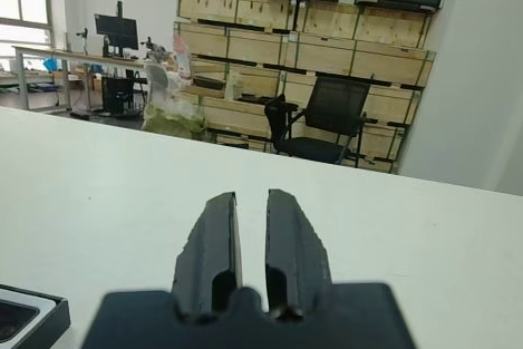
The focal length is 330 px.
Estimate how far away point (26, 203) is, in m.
0.362
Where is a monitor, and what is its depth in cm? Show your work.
Pixel: (117, 28)
Edges: (96, 29), (136, 34)
Span in pixels = √((136 - 96)² + (34 - 29)²) = 40 px
True span ≈ 42.4 cm
Depth = focal length × true span / span in pixels = 330 × 42.4 / 40 = 349.8 cm
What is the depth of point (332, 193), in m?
0.525
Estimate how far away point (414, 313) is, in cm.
27.3
